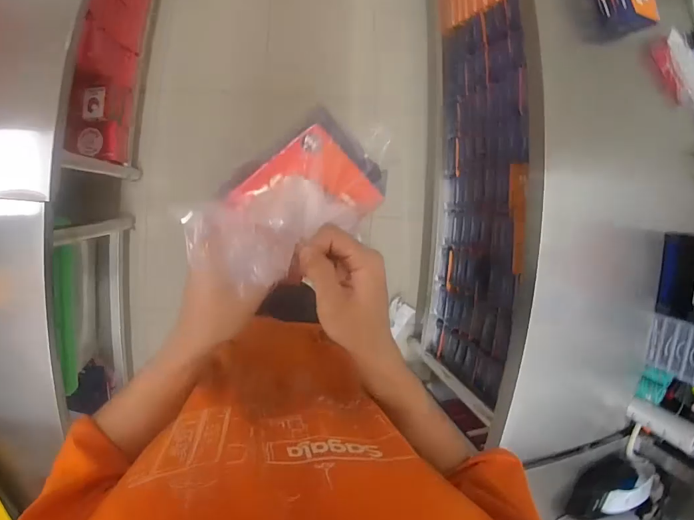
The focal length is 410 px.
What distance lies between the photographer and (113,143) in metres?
1.00

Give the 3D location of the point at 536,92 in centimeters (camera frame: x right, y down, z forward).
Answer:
(38.6, -31.7, 69.6)

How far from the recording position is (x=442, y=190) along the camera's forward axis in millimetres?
1334

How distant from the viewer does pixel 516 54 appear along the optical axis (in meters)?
0.88

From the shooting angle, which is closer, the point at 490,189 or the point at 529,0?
the point at 529,0

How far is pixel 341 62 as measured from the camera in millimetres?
1432

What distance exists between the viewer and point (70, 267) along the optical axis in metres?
0.86

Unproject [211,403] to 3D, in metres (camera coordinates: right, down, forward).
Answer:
(-0.106, 0.120, 0.305)

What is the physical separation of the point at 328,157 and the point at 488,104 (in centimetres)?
84.8

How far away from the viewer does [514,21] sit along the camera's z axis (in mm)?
863

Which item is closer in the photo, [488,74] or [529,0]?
[529,0]

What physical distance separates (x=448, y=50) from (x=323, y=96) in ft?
1.61

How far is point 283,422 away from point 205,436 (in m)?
0.07

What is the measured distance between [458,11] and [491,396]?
1.21 m

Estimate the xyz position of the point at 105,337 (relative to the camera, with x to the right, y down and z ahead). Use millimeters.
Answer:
(-783, 278, 1160)

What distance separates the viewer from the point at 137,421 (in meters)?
0.31

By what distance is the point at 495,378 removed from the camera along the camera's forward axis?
971 mm

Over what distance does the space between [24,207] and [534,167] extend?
93.4 centimetres

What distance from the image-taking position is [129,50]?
947 millimetres

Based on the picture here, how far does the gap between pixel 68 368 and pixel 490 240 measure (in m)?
1.17
